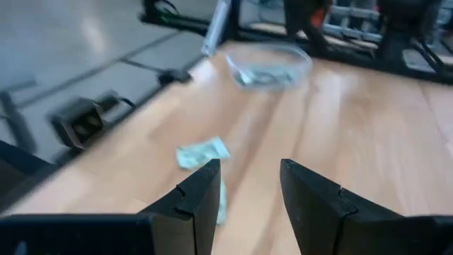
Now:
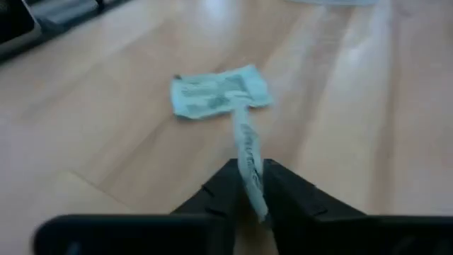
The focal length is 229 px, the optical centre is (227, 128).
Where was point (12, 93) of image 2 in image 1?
[99, 163]
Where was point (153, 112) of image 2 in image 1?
[169, 166]
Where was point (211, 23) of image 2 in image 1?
[196, 112]
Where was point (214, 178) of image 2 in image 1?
on the gripper
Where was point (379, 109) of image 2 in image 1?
[288, 155]
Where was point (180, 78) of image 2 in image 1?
[181, 148]
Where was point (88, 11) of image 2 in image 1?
[127, 112]
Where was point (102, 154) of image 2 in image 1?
[147, 188]
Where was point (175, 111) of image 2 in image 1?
[179, 164]
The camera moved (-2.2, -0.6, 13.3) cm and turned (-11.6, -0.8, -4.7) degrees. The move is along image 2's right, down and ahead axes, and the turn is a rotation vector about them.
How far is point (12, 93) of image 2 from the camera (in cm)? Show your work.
In image 1: (99, 163)
Lens distortion: small
With the camera's turn undone = (99, 163) rotated by (11.6, 0.8, 4.7) degrees = (103, 106)
Parallax in x = 103 - 12 = 91 px
Pixels from centre = 103 - 227 = -124 px
Depth = (focal length * move right - pixels from centre * move ahead) / parallax = (229 * (-2.2) - (-124) * 13.3) / 91 = (-503.8 - (-1649.2)) / 91 = 1145.4 / 91 = 12.6 cm
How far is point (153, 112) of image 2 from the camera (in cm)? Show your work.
In image 1: (169, 166)
Lens distortion: small
With the camera's turn undone = (169, 166) rotated by (11.6, 0.8, 4.7) degrees = (172, 115)
Parallax in x = 172 - 153 = 19 px
Pixels from centre = 172 - 227 = -55 px
Depth = (focal length * move right - pixels from centre * move ahead) / parallax = (229 * (-2.2) - (-55) * 13.3) / 19 = (-503.8 - (-731.5)) / 19 = 227.7 / 19 = 12.0 cm
